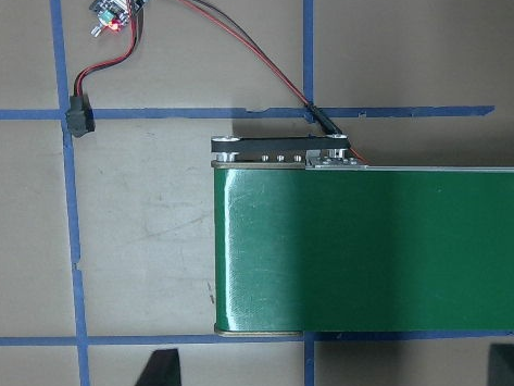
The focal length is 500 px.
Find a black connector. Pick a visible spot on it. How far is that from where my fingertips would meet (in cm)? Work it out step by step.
Where the fingertips would meet: pixel (330, 358), depth: about 16.0 cm
Black connector: pixel (78, 115), depth: about 47.7 cm
Forward = object depth - fingertip depth = 47.7 - 16.0 = 31.7 cm
Right of the fingertips: about -21.3 cm
Down from the fingertips: about -11.5 cm
Total distance = sqrt(forward^2 + right^2 + down^2) = sqrt(31.7^2 + (-21.3)^2 + (-11.5)^2) = 39.9 cm
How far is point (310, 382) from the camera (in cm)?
54.4
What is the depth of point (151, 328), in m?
0.529
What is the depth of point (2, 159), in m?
0.496
